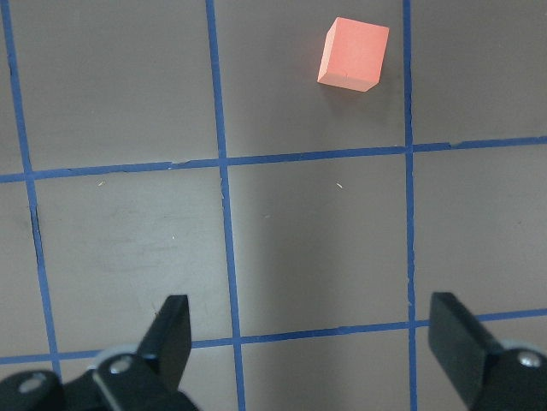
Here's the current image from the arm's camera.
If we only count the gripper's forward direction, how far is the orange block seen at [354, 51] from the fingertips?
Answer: 31.5 cm
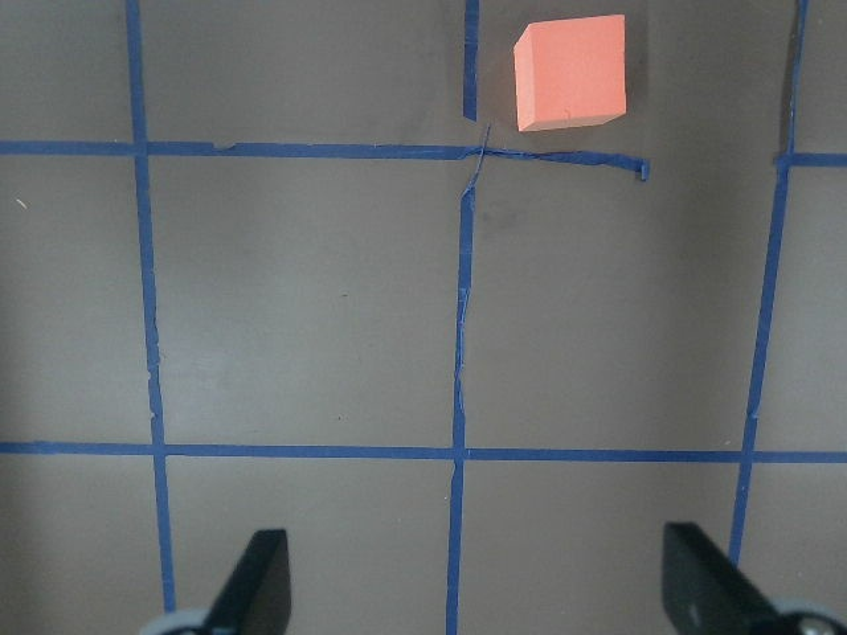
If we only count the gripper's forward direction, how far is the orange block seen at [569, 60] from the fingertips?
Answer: 25.2 cm
